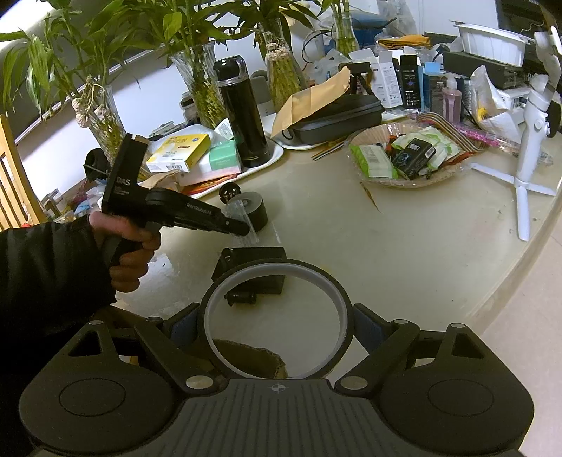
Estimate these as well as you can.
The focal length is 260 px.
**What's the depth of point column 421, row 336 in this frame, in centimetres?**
8.0 cm

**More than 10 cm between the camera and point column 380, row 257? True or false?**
True

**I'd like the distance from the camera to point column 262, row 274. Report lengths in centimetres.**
15.2 cm

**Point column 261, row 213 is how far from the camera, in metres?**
0.389 m

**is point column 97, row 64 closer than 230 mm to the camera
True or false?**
False

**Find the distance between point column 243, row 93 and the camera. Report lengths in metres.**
0.438 m

